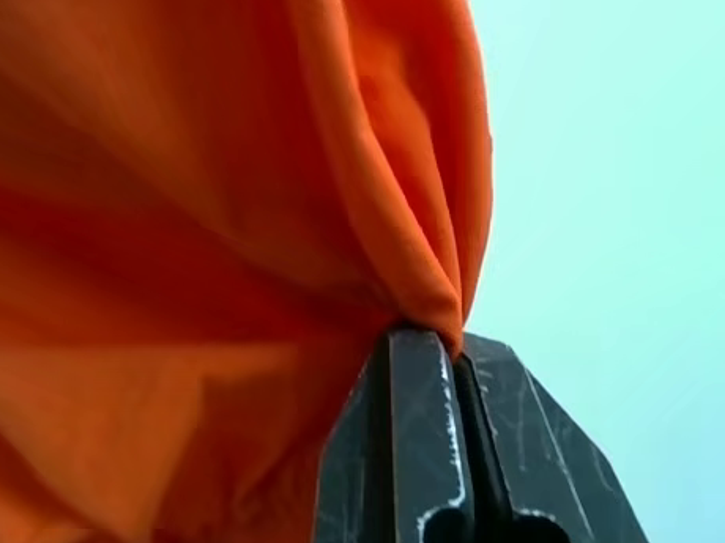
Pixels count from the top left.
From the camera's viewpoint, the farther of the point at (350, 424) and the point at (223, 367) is the point at (223, 367).
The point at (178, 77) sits 0.09 m from the camera.
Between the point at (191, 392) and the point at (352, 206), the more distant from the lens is the point at (191, 392).
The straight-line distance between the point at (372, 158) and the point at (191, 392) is 0.05 m.
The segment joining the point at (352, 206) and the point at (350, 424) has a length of 0.03 m.
